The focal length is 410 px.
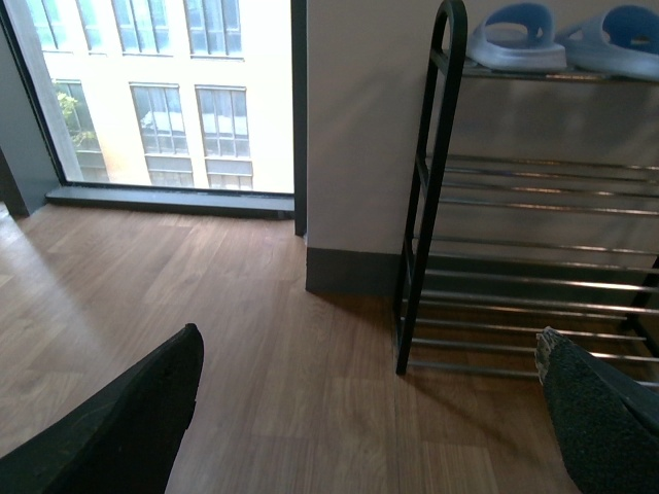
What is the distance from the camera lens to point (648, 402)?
0.07 meters

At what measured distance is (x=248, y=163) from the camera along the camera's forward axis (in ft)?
4.39

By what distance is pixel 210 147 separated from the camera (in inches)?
52.22

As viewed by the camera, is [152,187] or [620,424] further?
[152,187]

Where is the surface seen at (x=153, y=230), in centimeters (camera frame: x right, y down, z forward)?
(-49.2, -6.4, 115.3)

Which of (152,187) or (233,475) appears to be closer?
(233,475)

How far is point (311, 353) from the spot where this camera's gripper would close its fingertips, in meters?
0.68

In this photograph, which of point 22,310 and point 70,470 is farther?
point 22,310

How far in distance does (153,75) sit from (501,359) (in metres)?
1.21

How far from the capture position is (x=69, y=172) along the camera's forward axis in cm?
137.7

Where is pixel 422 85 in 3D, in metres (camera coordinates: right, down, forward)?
(0.148, -0.263, 0.645)

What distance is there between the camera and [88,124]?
1.33 meters

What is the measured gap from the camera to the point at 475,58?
1.604ft

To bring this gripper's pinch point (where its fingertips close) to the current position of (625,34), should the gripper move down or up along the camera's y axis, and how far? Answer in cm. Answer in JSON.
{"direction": "up", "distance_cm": 28.1}

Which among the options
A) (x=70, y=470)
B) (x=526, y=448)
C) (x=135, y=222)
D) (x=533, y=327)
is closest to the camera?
(x=70, y=470)

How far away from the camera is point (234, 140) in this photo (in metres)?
1.31

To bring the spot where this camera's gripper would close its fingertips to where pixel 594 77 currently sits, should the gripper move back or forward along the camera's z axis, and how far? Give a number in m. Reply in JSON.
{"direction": "forward", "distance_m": 0.370}

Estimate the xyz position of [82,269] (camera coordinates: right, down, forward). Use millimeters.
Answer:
(-592, 39, 981)

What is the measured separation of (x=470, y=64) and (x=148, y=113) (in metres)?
1.10

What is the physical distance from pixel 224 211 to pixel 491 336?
83.9 centimetres

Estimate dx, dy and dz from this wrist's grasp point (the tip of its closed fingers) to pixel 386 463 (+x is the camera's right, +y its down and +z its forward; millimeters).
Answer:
(75, 285, 491)

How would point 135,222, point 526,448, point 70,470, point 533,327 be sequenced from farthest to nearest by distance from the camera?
point 135,222, point 533,327, point 526,448, point 70,470

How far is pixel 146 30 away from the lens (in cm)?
116.4

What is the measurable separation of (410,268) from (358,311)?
0.17 m

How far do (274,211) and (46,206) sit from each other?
27.97 inches

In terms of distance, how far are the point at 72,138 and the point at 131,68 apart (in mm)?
342

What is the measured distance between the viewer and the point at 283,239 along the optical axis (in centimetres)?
112.2
